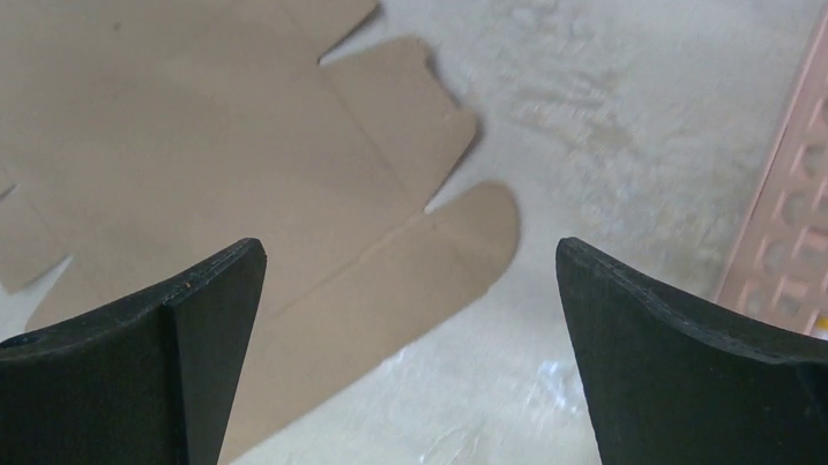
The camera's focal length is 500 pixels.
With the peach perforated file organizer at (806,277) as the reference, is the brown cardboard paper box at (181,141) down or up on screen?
up
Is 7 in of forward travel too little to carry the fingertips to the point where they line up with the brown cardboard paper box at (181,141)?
no
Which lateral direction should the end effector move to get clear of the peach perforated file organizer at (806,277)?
left
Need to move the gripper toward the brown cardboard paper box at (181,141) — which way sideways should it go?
left
